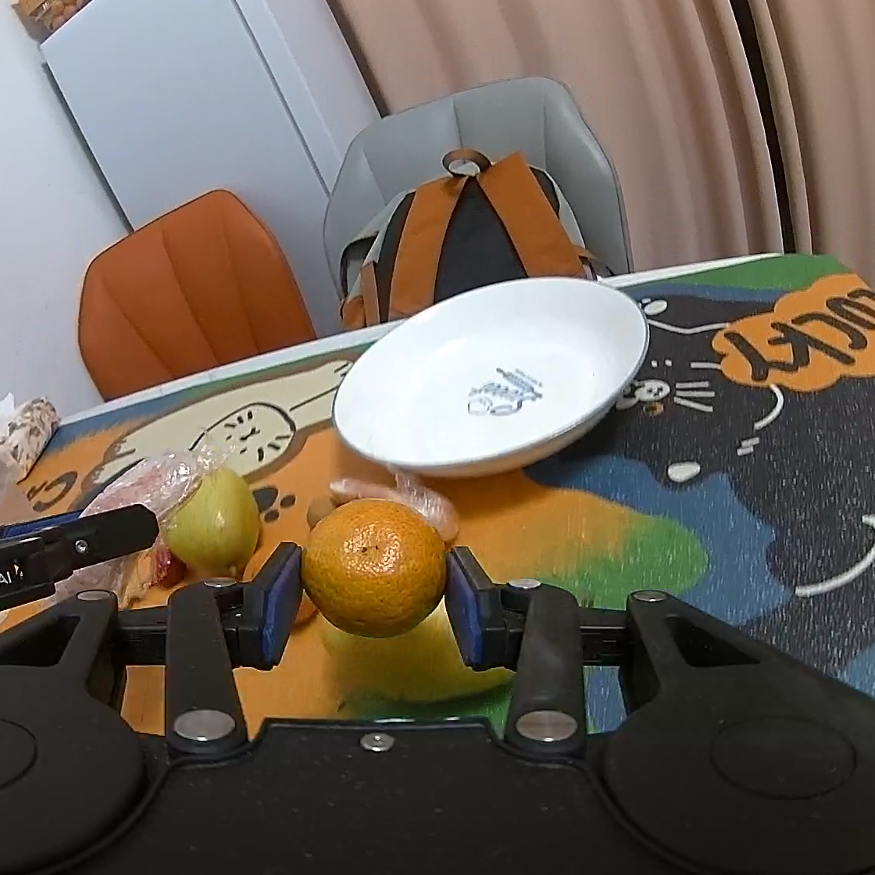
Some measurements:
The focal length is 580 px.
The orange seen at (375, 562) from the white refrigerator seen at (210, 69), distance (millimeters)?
Best guess: 1145 mm.
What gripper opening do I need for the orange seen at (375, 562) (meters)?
It measures about 0.033 m.
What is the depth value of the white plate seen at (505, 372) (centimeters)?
Looks like 39.1 cm.
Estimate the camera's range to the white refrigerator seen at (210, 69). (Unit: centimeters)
Approximately 96.1 cm.
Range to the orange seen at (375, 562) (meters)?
Roughly 0.127 m.
